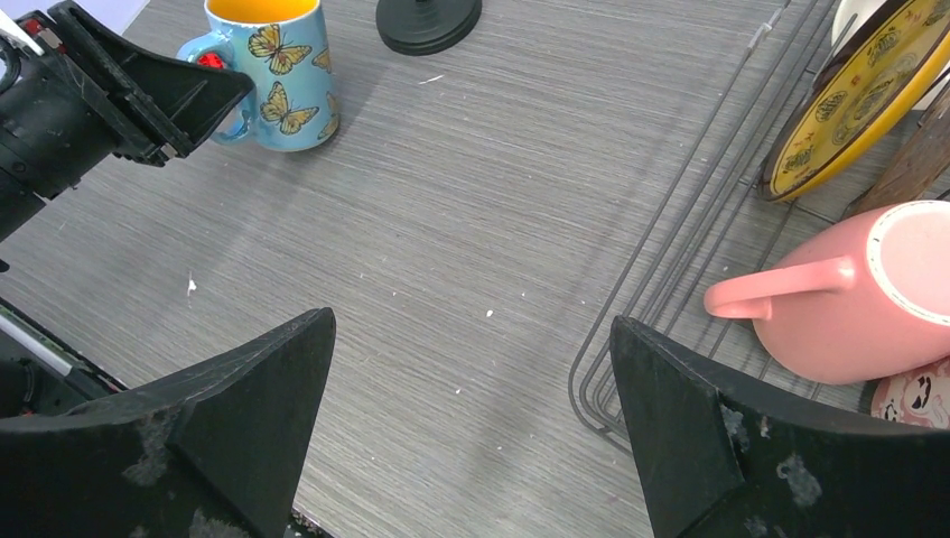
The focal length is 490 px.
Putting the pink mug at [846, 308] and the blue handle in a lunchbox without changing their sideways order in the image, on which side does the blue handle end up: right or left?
left
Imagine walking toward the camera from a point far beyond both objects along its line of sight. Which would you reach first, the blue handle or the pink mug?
the blue handle
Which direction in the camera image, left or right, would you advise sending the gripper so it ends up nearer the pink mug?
right
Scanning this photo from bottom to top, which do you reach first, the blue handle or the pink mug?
the pink mug
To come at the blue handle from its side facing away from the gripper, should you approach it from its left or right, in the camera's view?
left
